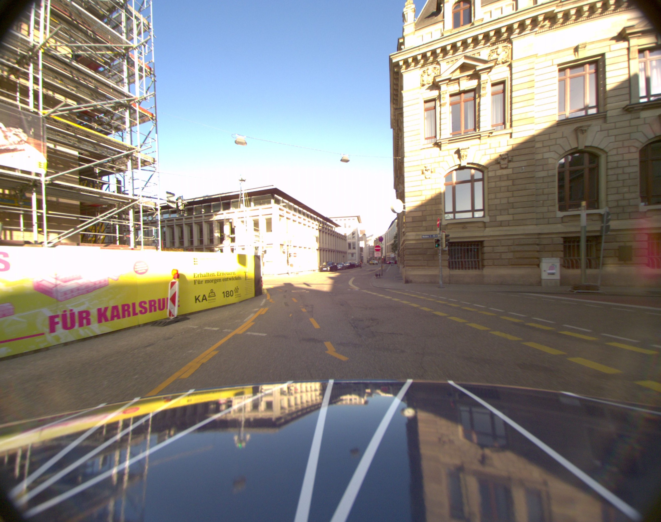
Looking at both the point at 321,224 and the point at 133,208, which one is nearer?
the point at 133,208

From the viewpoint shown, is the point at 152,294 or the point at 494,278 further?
the point at 494,278

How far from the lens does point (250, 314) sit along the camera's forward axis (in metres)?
7.81

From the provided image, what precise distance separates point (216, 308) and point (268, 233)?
21860 millimetres

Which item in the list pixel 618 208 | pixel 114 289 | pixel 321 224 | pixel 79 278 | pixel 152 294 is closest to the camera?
pixel 79 278

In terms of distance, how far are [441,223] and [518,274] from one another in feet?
17.0

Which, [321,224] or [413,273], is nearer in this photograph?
[413,273]

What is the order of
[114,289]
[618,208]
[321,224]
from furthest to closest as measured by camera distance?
[321,224]
[618,208]
[114,289]

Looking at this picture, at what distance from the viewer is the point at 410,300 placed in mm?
9464

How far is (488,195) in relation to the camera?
14161mm

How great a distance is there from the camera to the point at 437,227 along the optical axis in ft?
49.5

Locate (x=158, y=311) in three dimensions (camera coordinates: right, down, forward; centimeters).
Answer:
(-491, 136, 657)

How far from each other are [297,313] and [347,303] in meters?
1.98

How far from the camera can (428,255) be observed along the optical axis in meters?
15.3

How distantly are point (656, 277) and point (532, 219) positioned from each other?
6.02 meters

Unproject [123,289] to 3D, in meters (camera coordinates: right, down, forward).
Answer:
(-5.22, 0.66, 5.82)

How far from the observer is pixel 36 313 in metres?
4.46

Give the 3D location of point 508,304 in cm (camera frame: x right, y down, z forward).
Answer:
(645, 149, 848)

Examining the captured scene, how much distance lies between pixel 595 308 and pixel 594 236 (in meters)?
8.39

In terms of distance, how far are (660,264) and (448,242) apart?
9696 mm

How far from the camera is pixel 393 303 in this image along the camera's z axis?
8.59m

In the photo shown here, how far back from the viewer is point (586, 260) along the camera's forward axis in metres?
11.4

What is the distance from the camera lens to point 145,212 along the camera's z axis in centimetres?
1013
